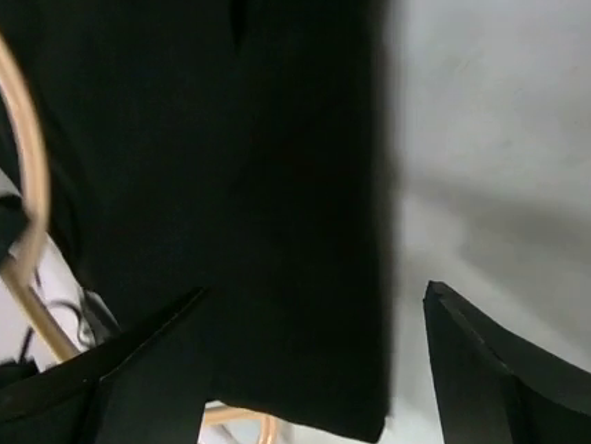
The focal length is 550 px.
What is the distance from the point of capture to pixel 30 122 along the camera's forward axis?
0.218 m

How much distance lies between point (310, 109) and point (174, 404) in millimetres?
97

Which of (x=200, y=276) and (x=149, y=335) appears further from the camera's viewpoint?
(x=200, y=276)

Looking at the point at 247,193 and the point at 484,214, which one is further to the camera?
the point at 247,193

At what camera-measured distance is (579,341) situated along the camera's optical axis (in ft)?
0.428

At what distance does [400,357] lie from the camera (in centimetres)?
19.1

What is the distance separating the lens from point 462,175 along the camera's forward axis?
0.144 m

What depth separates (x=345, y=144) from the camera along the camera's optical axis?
0.169 metres

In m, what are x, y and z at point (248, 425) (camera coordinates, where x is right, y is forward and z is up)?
(-0.028, 0.327, -0.122)

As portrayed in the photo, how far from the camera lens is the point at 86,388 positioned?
82 mm

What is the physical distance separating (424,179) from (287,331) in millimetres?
92

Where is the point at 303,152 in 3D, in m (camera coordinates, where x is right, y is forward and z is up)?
(0.003, 0.177, 0.022)

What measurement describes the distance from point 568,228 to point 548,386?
0.061 metres

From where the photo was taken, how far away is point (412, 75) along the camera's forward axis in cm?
14.7

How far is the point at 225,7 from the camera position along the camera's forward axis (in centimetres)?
17.1

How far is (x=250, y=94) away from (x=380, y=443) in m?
0.147

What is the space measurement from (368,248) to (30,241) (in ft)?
0.453

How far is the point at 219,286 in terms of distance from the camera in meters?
0.234

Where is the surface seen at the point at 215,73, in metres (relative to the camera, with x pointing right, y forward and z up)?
(-0.027, 0.186, 0.050)

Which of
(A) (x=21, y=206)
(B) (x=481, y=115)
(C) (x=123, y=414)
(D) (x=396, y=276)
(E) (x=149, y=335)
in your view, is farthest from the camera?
(A) (x=21, y=206)

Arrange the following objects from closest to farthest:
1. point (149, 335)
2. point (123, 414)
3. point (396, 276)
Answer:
point (123, 414), point (149, 335), point (396, 276)

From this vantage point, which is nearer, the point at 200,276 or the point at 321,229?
the point at 321,229
